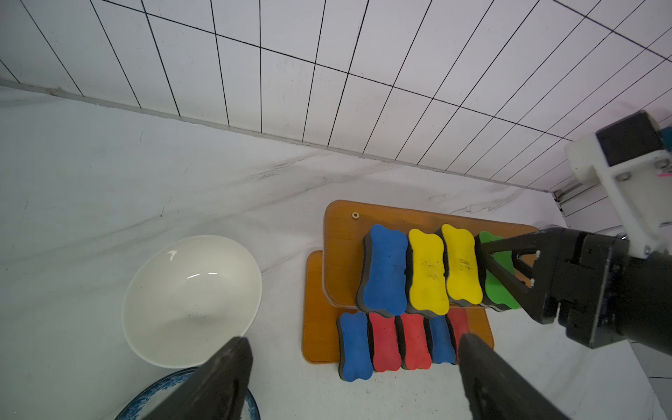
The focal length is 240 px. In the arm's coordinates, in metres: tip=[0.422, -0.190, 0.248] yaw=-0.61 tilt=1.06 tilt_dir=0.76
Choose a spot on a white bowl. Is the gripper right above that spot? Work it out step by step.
White bowl: pixel (192, 299)
Where the gripper would land: (284, 360)
Error right in the image: about -0.112 m
Error up in the image: about 0.056 m
Image right, in the arm's axes = (cos(yaw), sin(yaw)) = (cos(-0.61), sin(-0.61)) = (0.820, -0.573)
Image up, in the arm's axes = (-sin(yaw), cos(yaw)) = (0.573, 0.820)
Move = error right * image right + error up * image up = -0.112 * (0.820, -0.573) + 0.056 * (0.573, 0.820) = (-0.060, 0.110) m
New position = tip + move = (0.422, -0.190) + (-0.060, 0.110) = (0.362, -0.080) m
Length of the move = sqrt((-0.060)^2 + 0.110^2) = 0.125 m
Lined up (within 0.02 m)? 0.125 >= 0.02, so no
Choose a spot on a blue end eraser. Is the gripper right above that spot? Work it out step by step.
Blue end eraser: pixel (381, 292)
Where the gripper would land: (284, 360)
Error right in the image: about 0.052 m
Error up in the image: about 0.040 m
Image right, in the arm's axes = (cos(yaw), sin(yaw)) = (cos(-0.61), sin(-0.61)) = (0.820, -0.573)
Image up, in the arm's axes = (-sin(yaw), cos(yaw)) = (0.573, 0.820)
Move = error right * image right + error up * image up = 0.052 * (0.820, -0.573) + 0.040 * (0.573, 0.820) = (0.066, 0.003) m
New position = tip + move = (0.422, -0.190) + (0.066, 0.003) = (0.488, -0.187) m
Length of the move = sqrt(0.066^2 + 0.003^2) = 0.066 m
Lined up (within 0.02 m)? 0.066 >= 0.02, so no
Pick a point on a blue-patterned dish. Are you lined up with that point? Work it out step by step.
Blue-patterned dish: pixel (145, 401)
Where the gripper would land: (284, 360)
Error right in the image: about -0.116 m
Error up in the image: about -0.028 m
Image right, in the arm's axes = (cos(yaw), sin(yaw)) = (cos(-0.61), sin(-0.61)) = (0.820, -0.573)
Image up, in the arm's axes = (-sin(yaw), cos(yaw)) = (0.573, 0.820)
Move = error right * image right + error up * image up = -0.116 * (0.820, -0.573) + (-0.028) * (0.573, 0.820) = (-0.111, 0.044) m
New position = tip + move = (0.422, -0.190) + (-0.111, 0.044) = (0.311, -0.146) m
Length of the move = sqrt((-0.111)^2 + 0.044^2) = 0.119 m
Lined up (within 0.02 m)? 0.119 >= 0.02, so no
